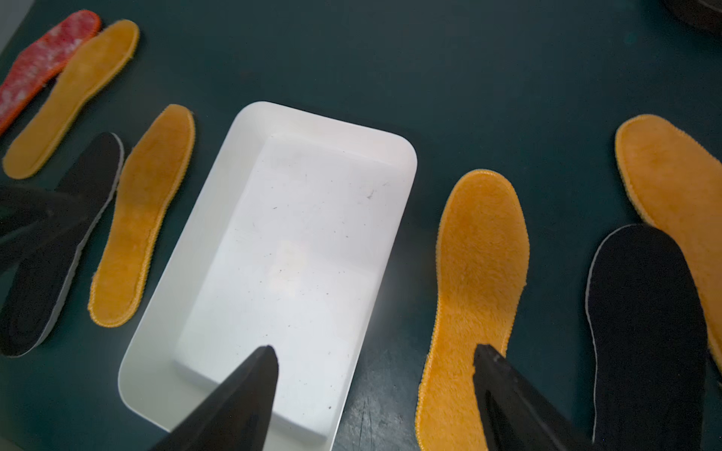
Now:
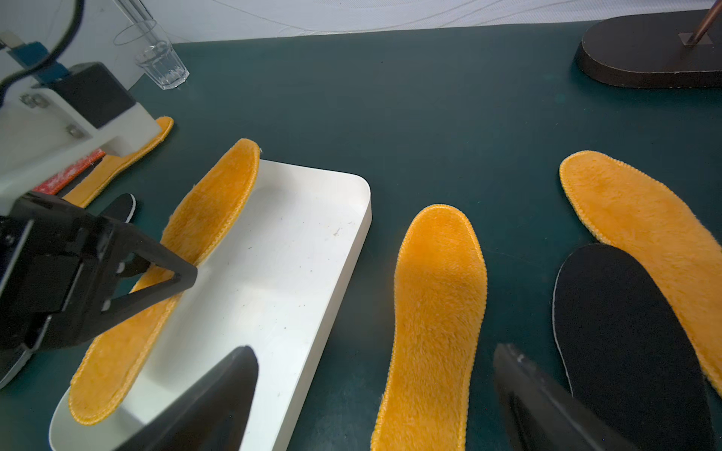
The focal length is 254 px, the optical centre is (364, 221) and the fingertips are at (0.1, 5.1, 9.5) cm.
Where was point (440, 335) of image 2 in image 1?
[483, 307]
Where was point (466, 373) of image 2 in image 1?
[504, 340]
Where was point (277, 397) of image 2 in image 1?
[328, 355]
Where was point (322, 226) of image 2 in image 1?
[354, 187]
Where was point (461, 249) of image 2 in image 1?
[506, 222]
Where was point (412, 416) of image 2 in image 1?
[456, 374]
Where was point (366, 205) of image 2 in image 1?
[408, 171]
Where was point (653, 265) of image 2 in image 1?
[690, 248]
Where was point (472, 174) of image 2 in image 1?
[519, 132]
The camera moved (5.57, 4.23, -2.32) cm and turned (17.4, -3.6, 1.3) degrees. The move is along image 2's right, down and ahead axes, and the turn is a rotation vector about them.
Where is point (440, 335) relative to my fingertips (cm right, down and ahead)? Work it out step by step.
Match in image 1: (483, 307)
Lens distortion: small
Corrected for the turn = (483, 307) rotated by (-17.4, 3.6, -1.3) degrees = (530, 408)
Parallax in x = 530 - 440 = 90 px
Pixels from centre = 530 - 364 = 166 px
Depth = (focal length * move right - pixels from centre * move ahead) / parallax = (254 * 5.57 - 166 * (-2.32)) / 90 = (1414.78 - (-385.12)) / 90 = 1799.9 / 90 = 20.0 cm
Right of the camera: about 6.0 cm
Down from the camera: about 8.4 cm
Offset = (right, down, depth) - fingertips = (6.0, 8.4, 20.0) - (0.1, 5.1, 9.5) = (5.9, 3.3, 10.5) cm
Between the fingers? no
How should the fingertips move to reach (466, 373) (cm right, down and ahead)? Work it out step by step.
Match in image 1: (504, 340)
Lens distortion: small
Corrected for the turn = (504, 340) rotated by (-17.4, 3.6, -1.3) degrees = (566, 458)
Parallax in x = 566 - 466 = 100 px
Pixels from centre = 566 - 364 = 202 px
Depth = (focal length * move right - pixels from centre * move ahead) / parallax = (254 * 5.57 - 202 * (-2.32)) / 100 = (1414.78 - (-468.64)) / 100 = 1883.42 / 100 = 18.8 cm
Right of the camera: about 7.5 cm
Down from the camera: about 10.5 cm
Offset = (right, down, depth) - fingertips = (7.5, 10.5, 18.8) - (0.1, 5.1, 9.5) = (7.4, 5.4, 9.3) cm
Between the fingers? no
